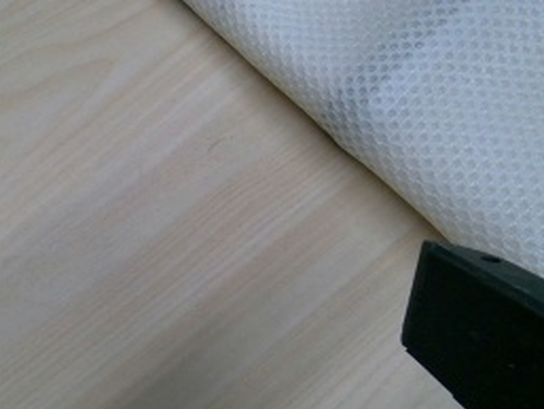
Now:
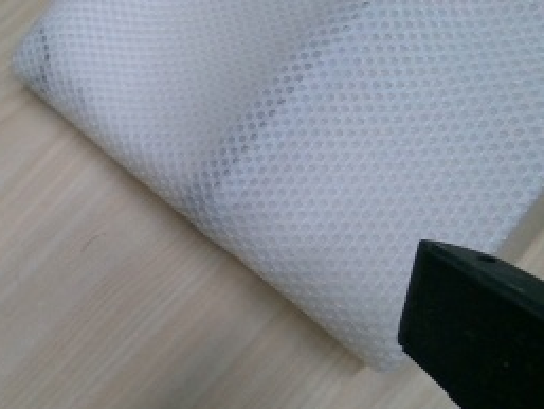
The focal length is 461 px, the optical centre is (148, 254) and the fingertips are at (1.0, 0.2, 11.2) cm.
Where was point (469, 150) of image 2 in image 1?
out of view
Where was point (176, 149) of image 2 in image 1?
[328, 53]
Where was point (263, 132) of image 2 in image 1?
[430, 40]
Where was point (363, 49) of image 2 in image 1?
out of view
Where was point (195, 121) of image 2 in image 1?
[353, 27]
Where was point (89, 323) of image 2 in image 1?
[212, 220]
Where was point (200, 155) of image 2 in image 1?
[355, 60]
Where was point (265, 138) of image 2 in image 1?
[432, 47]
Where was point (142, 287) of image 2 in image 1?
[270, 191]
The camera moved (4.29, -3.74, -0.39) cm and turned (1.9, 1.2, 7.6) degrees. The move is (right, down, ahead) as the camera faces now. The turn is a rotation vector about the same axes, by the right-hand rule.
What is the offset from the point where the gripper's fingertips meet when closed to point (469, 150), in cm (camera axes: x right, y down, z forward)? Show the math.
Same point in image 1: out of view, so can't triangulate
Depth by eye: about 15.8 cm
Right of the camera = (x - centre x) * depth / focal length = (469 - 148) * 15.8 / 461 = 11.0 cm
Down from the camera = (y - centre y) * depth / focal length = (150 - 254) * 15.8 / 461 = -3.6 cm
From the fingertips = (right, down, depth) - fingertips = (11.0, -3.6, 15.8) - (1.0, 0.2, 11.2) = (10.0, -3.8, 4.6) cm
If I closed now, would that point be between the fingertips? no
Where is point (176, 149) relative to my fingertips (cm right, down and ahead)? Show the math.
Same point in image 1: (328, 53)
Lens distortion: small
With the camera's turn undone = (328, 53) rotated by (-1.9, -1.2, -7.6) degrees = (288, 51)
Disparity in x = 288 - 176 = 112 px
Pixels from centre = 288 - 148 = 140 px
Depth = (focal length * move right - pixels from centre * move ahead) / disparity = (461 * 4.29 - 140 * (-0.39)) / 112 = (1977.69 - (-54.6)) / 112 = 2032.29 / 112 = 18.1 cm
Right of the camera = (x - centre x) * depth / focal length = (176 - 148) * 18.1 / 461 = 1.1 cm
Down from the camera = (y - centre y) * depth / focal length = (149 - 254) * 18.1 / 461 = -4.1 cm
From the fingertips = (right, down, depth) - fingertips = (1.1, -4.1, 18.1) - (1.0, 0.2, 11.2) = (0.1, -4.3, 6.9) cm
If I closed now, would that point be between the fingertips? no
